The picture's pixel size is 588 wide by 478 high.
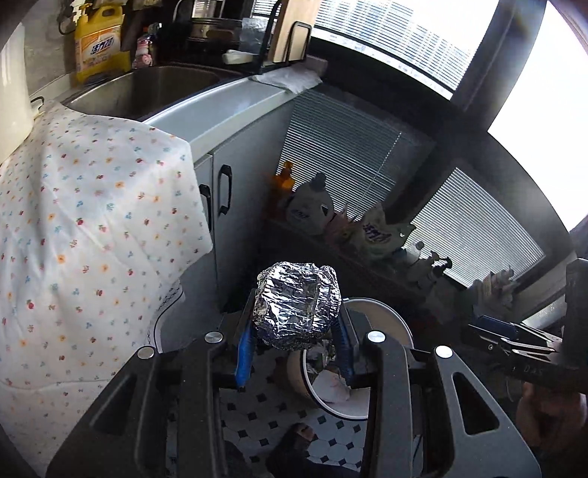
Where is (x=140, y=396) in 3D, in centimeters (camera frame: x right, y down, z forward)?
(-4.4, 4.5, 4.3)

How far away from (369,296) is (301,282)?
101.6 cm

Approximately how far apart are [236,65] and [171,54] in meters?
0.224

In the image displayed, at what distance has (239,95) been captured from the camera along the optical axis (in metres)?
0.334

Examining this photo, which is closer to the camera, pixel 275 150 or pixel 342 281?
pixel 275 150

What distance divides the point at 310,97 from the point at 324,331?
2.385ft

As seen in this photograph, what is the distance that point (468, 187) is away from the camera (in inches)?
24.07

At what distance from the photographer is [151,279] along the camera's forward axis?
0.787 feet

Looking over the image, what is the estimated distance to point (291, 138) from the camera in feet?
2.501

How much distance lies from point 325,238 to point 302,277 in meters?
0.806

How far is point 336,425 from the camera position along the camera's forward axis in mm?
809

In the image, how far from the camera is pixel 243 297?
3.505 feet

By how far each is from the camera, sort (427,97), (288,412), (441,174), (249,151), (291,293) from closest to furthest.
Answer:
(291,293) → (249,151) → (427,97) → (441,174) → (288,412)

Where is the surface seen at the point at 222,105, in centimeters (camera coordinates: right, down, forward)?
(-10.9, -20.5, 30.0)

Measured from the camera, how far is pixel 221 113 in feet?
0.930

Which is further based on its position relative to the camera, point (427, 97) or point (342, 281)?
point (342, 281)

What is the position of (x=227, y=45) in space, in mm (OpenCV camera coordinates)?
(-154, -448, 379)

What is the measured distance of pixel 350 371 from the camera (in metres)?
0.065

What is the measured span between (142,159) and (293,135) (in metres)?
0.646

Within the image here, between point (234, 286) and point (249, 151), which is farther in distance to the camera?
point (234, 286)

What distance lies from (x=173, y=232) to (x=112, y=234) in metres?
0.098

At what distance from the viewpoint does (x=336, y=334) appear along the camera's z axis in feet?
0.302

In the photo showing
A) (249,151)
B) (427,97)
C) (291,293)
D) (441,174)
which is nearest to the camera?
(291,293)
